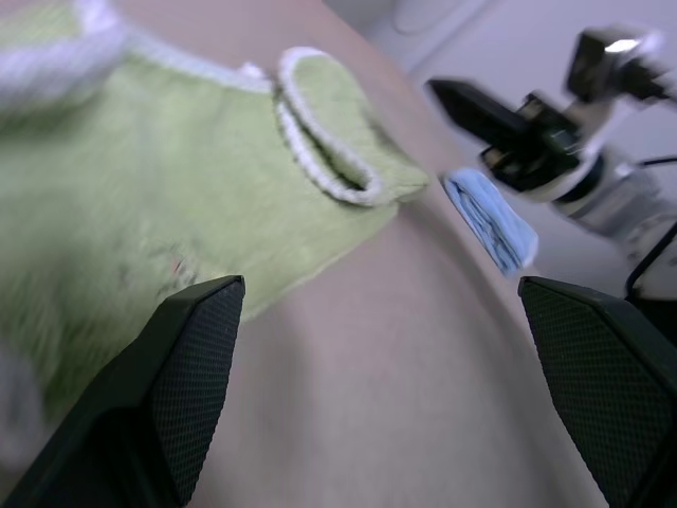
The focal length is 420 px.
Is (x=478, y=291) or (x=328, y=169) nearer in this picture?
(x=328, y=169)

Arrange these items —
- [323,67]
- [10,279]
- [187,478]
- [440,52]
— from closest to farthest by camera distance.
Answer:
[187,478] → [10,279] → [323,67] → [440,52]

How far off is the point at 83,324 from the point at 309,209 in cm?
14.3

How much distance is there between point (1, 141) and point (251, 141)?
0.124 metres

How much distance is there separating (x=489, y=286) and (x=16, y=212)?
41.7cm

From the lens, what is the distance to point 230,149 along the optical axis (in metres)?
0.211

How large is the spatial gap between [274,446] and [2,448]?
0.078m

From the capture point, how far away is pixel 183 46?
0.239 metres

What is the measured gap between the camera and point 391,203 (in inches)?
12.65

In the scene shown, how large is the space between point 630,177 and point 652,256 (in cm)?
6.5

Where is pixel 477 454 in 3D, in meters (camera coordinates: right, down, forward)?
(0.080, 0.114, 0.237)

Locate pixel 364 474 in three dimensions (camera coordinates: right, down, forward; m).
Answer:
(0.010, 0.088, 0.165)

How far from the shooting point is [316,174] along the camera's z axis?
25.3 centimetres

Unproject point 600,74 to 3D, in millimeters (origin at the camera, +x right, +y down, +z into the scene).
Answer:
(158, -110, 249)

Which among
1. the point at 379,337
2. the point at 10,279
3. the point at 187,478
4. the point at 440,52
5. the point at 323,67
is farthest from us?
the point at 440,52

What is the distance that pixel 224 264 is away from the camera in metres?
0.167

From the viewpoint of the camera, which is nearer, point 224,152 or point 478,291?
point 224,152

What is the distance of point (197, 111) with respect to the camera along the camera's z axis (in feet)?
0.681

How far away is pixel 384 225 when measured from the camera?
1.056 ft

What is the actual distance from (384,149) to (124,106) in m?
0.211

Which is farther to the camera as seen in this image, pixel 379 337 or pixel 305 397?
pixel 379 337

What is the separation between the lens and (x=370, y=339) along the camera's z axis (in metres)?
0.220

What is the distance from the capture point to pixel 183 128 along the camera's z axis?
19.2cm
